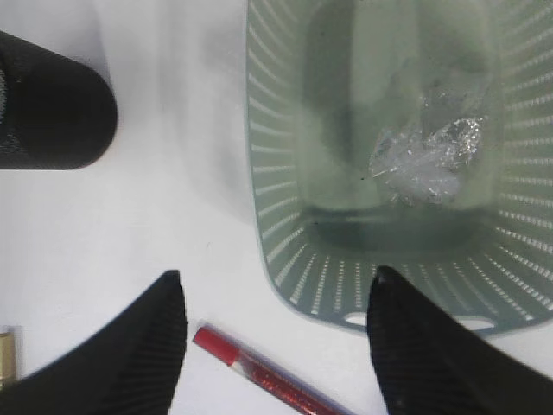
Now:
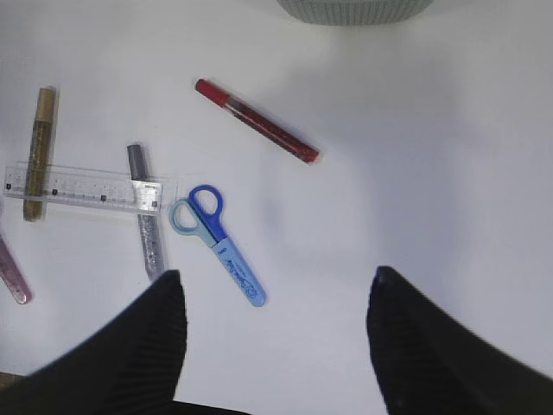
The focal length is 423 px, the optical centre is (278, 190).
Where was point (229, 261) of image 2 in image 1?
out of view
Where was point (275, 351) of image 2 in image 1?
out of view
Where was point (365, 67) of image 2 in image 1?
hidden
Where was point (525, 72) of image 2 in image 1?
out of view
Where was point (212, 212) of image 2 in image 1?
out of view
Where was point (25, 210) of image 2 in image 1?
out of view
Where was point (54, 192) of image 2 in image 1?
out of view
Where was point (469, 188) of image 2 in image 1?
out of view
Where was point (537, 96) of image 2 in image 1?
out of view
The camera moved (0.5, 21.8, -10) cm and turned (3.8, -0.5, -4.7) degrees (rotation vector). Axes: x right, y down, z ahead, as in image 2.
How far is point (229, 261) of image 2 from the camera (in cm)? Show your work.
Match in image 1: out of view, so can't triangulate
Depth ≈ 38.6 cm
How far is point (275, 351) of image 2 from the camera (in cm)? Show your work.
Match in image 1: out of view, so can't triangulate
Depth ≈ 38.4 cm
